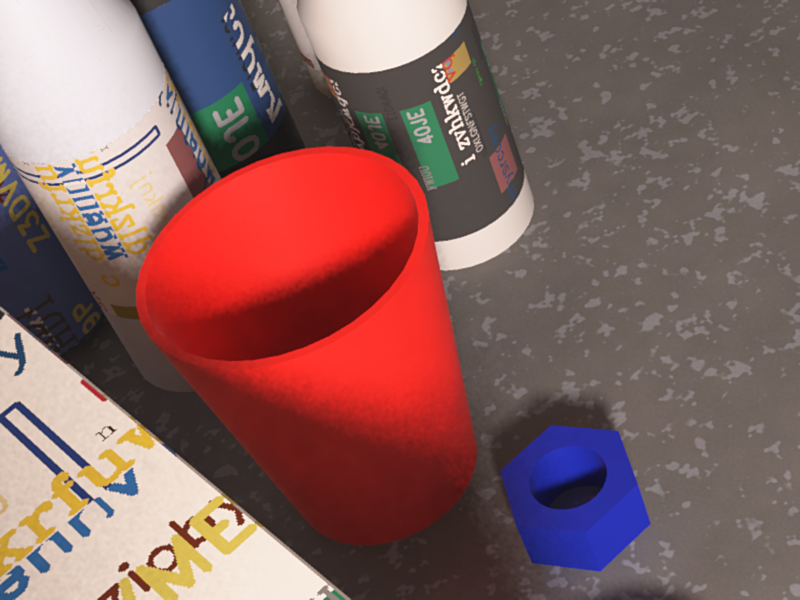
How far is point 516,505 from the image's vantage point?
50.5cm

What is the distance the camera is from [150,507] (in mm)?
358

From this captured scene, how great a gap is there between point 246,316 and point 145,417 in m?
0.090

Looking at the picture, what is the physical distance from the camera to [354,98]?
1.857ft

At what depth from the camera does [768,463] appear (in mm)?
514

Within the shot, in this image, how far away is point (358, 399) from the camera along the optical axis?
0.478 metres

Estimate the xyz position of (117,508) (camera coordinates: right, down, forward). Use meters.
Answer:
(-0.061, 0.045, 0.361)

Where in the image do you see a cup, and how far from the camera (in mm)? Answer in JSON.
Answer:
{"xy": [291, 286], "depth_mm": 547}

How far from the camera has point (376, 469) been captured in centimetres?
50.5

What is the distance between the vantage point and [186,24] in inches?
23.30

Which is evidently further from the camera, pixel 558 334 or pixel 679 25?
pixel 679 25

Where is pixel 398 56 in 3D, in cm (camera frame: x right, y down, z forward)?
(0.0, -8.0, 54.8)

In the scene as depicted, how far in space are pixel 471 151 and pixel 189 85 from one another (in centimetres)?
10.7

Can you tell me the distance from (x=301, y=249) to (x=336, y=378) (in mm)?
83

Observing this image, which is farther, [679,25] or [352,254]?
[679,25]

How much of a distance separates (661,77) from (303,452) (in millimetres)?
248

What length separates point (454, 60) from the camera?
56.0 cm

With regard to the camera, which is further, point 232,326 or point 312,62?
point 312,62
